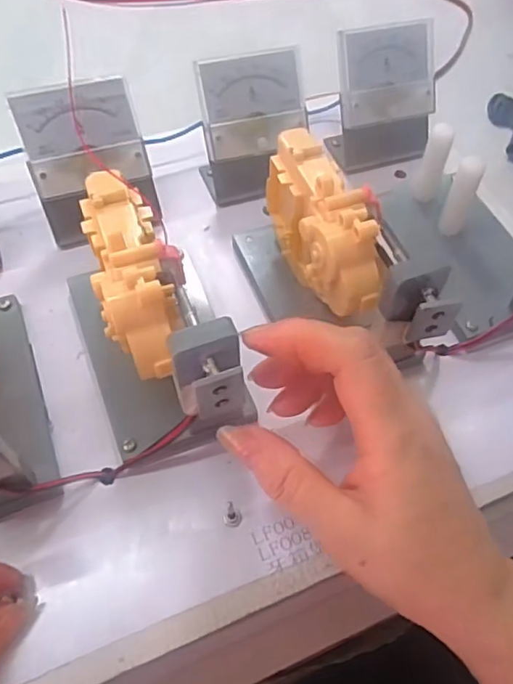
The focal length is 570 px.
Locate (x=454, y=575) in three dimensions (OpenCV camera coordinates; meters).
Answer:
(0.075, 0.089, 0.208)

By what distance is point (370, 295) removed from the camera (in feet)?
0.90

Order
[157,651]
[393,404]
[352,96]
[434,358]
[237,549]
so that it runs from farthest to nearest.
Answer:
[352,96]
[434,358]
[237,549]
[157,651]
[393,404]

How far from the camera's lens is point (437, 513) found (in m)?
0.21

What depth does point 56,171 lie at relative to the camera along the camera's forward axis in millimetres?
333

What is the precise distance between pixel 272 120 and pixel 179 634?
28.9cm

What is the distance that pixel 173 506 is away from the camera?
27.2cm

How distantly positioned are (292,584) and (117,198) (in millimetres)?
192

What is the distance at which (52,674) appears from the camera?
233 millimetres

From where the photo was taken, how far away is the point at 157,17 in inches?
24.47

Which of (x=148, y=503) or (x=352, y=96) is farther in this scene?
(x=352, y=96)

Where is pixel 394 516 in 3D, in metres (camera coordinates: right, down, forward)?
(0.053, 0.067, 0.212)

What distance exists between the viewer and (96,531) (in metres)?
0.27

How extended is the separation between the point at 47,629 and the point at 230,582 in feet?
0.25

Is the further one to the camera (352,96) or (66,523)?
(352,96)

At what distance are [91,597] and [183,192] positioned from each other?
254 millimetres

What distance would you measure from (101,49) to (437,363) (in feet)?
1.64

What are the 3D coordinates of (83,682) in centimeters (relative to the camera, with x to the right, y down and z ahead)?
(-7.0, 13.9, 23.3)

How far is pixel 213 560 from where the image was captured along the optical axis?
0.26m

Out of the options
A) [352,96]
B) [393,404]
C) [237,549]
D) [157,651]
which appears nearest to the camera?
[393,404]

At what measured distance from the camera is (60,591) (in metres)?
0.25

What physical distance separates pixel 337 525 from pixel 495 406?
5.38 inches

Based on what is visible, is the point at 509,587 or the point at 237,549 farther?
the point at 237,549
